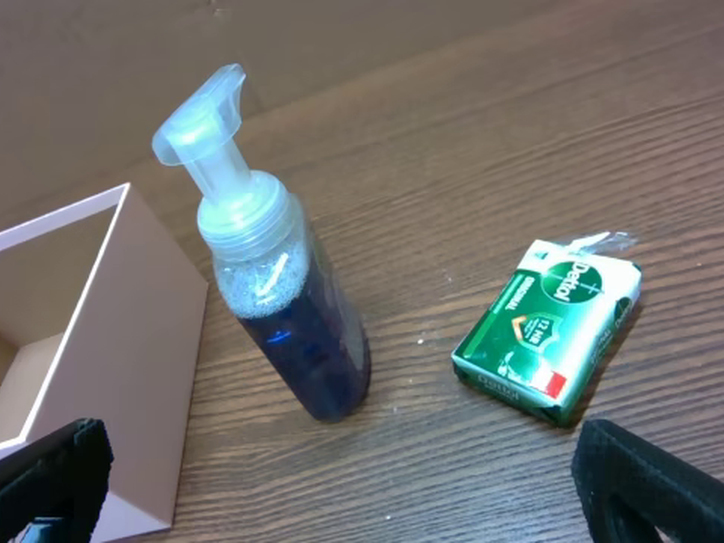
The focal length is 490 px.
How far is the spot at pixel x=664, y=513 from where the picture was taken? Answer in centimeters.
Estimated at 7.0 centimeters.
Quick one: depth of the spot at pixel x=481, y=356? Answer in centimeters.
Roughly 23.6 centimeters from the viewpoint.
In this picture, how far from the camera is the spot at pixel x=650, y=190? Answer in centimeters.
Maybe 31.3 centimeters.
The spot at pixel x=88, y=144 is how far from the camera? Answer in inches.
That's 23.9 inches.
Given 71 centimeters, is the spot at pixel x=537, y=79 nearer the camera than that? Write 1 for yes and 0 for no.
1
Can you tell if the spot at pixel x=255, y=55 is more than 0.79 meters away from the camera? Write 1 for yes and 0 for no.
0
